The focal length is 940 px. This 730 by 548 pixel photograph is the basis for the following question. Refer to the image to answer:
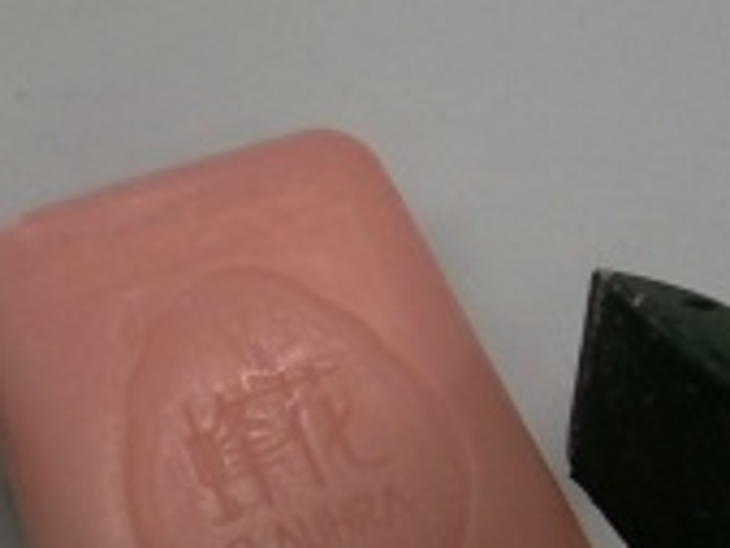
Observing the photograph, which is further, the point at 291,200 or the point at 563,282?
the point at 563,282

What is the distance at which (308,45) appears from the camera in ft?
0.50

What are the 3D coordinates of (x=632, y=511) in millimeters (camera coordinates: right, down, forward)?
(24, 22, 93)

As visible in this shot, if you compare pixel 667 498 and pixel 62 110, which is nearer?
pixel 667 498

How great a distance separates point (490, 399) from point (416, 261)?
0.64 inches

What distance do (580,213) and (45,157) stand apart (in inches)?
3.12

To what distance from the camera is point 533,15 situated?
16.4 centimetres

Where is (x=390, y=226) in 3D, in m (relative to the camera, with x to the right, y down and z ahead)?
(0.002, -0.005, 0.105)

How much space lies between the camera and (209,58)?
147mm

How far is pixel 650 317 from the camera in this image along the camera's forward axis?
0.09 metres

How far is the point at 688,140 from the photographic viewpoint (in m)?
0.16

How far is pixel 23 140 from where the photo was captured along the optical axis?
133 mm

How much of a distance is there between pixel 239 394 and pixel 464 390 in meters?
0.02

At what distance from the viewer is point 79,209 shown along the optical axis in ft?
0.32

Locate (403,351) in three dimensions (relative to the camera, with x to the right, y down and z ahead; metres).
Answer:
(0.003, 0.008, 0.099)

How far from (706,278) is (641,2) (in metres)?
0.05

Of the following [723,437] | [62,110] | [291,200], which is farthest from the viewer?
[62,110]

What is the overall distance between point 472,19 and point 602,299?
7.8cm

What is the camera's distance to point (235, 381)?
9.3cm

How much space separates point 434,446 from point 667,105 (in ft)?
0.29

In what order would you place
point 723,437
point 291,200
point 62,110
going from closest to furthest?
point 723,437
point 291,200
point 62,110

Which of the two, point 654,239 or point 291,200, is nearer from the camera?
point 291,200

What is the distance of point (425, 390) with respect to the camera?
97mm
